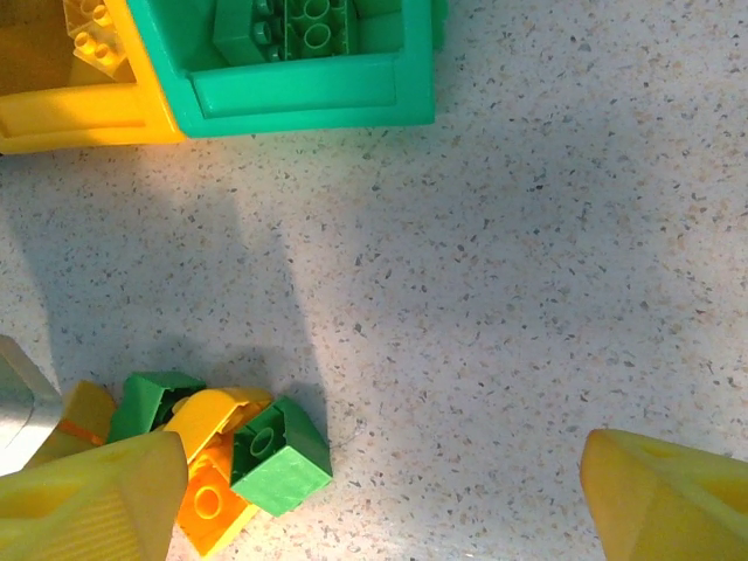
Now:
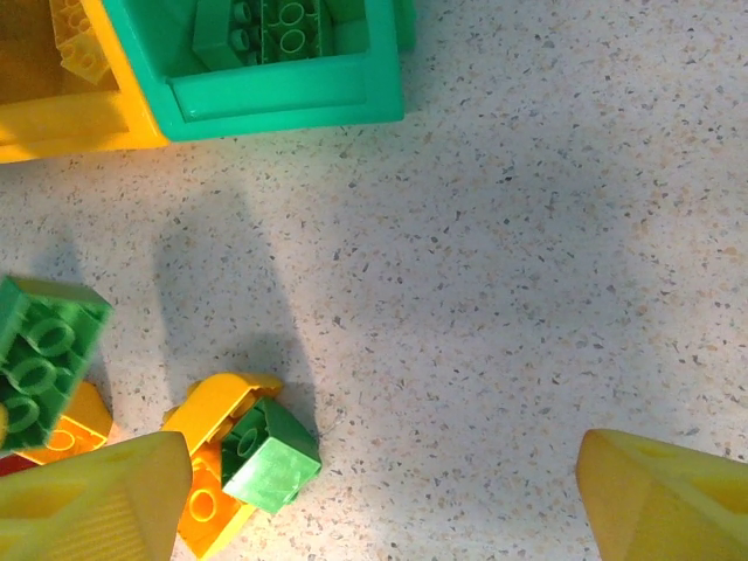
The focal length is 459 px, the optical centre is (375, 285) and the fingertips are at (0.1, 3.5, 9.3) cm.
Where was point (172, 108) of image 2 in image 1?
[191, 103]
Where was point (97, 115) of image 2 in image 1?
[111, 107]
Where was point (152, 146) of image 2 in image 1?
[168, 141]
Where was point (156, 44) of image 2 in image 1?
[175, 36]
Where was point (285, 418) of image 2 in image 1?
[304, 425]
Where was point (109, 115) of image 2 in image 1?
[124, 108]
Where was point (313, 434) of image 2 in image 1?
[330, 444]
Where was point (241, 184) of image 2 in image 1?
[259, 182]
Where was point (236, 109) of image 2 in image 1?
[258, 106]
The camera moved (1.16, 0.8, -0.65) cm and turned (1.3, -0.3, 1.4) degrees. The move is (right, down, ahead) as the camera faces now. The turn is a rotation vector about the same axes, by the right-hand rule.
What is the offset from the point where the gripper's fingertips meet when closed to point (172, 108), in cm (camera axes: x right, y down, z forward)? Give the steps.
Match in image 1: (191, 103)
Lens distortion: small
With the camera's turn undone = (191, 103) rotated by (-1.3, 0.3, -1.4) degrees = (191, 120)
Disparity in x = 191 − 172 = 19 px
Pixels from centre = 191 − 375 = -184 px
Depth = (focal length × move right − pixels from centre × move ahead) ÷ disparity = (459 × 1.16 − (-184) × (-0.65)) ÷ 19 = (532.44 − 119.6) ÷ 19 = 412.84 ÷ 19 = 21.7 cm
Right of the camera ≈ -9.7 cm
Down from the camera ≈ -8.5 cm
Offset = (right, down, depth) − fingertips = (-9.7, -8.5, 21.7) − (0.1, 3.5, 9.3) = (-9.8, -12.0, 12.4) cm
Is that point where the fingertips would close? no
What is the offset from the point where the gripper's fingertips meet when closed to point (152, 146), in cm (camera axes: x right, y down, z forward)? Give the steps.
Match in image 1: (168, 141)
Lens distortion: small
With the camera's turn undone = (168, 141) rotated by (-1.3, 0.3, -1.4) degrees = (169, 158)
Disparity in x = 169 − 152 = 17 px
Pixels from centre = 169 − 375 = -206 px
Depth = (focal length × move right − pixels from centre × move ahead) ÷ disparity = (459 × 1.16 − (-206) × (-0.65)) ÷ 17 = (532.44 − 133.9) ÷ 17 = 398.54 ÷ 17 = 23.4 cm
Right of the camera = (x − centre x) × depth ÷ focal length = (152 − 375) × 23.4 ÷ 459 = -11.4 cm
Down from the camera = (y − centre y) × depth ÷ focal length = (146 − 285) × 23.4 ÷ 459 = -7.1 cm
Offset = (right, down, depth) − fingertips = (-11.4, -7.1, 23.4) − (0.1, 3.5, 9.3) = (-11.5, -10.6, 14.1) cm
Is that point where the fingertips would close? no
